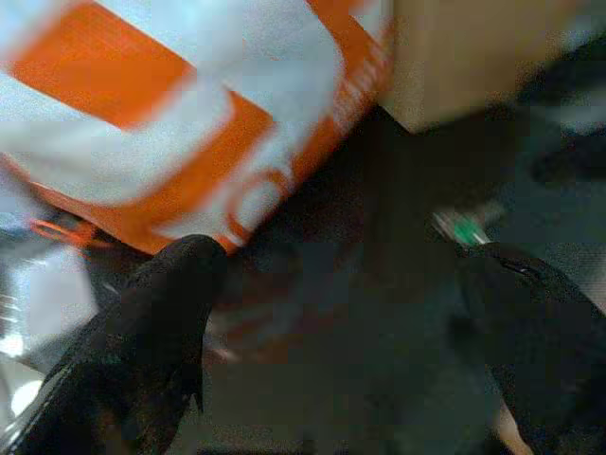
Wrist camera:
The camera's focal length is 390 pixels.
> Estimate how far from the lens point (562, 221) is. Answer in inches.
11.1
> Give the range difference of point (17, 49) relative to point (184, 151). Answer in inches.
-2.2
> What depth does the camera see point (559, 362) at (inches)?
2.5
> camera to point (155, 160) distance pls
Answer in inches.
8.5
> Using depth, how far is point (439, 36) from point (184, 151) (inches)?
8.3
